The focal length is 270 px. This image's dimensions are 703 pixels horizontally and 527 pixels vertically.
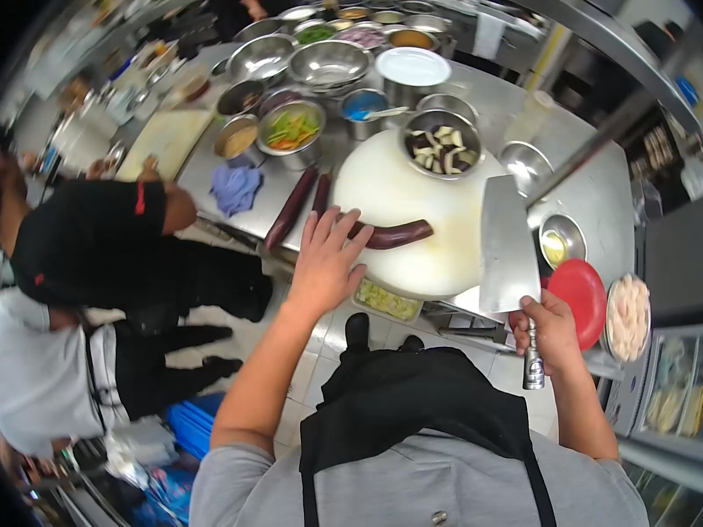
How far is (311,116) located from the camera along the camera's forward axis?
0.552m

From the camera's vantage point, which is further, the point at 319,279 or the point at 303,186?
the point at 303,186

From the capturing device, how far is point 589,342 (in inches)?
13.15

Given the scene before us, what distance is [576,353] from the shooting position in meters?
0.224

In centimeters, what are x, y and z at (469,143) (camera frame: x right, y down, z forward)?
(23.7, -24.9, 47.9)

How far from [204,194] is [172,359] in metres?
1.346

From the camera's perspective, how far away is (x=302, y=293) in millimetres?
352

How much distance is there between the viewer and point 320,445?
0.224 metres

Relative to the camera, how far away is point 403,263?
0.450 metres

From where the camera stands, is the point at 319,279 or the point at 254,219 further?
the point at 254,219

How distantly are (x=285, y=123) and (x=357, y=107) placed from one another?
0.185 meters

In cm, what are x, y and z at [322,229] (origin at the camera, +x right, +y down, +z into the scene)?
(-4.2, -4.9, 38.3)

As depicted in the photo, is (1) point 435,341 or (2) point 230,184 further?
(1) point 435,341

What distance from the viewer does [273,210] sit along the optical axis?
0.625m

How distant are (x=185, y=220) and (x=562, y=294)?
0.697 m

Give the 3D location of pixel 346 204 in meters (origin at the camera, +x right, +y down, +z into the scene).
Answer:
(-0.009, -0.107, 0.481)

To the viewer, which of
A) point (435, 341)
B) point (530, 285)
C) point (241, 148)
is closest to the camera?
point (530, 285)

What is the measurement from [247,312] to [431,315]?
0.910 meters

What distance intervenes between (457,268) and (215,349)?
4.716 feet

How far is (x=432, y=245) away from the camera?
455 millimetres

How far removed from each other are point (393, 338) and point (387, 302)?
245mm

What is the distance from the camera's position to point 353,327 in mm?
1296

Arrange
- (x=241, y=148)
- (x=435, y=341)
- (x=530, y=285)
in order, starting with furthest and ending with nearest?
(x=435, y=341), (x=241, y=148), (x=530, y=285)
